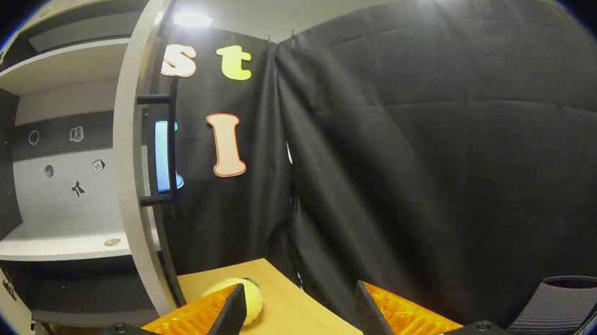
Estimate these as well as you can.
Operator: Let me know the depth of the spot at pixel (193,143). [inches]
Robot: 32.5 in
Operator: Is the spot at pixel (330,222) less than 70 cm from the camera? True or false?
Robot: false
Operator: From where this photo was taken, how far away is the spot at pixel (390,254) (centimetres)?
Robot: 68.7 cm
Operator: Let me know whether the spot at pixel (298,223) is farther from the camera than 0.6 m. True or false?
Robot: true
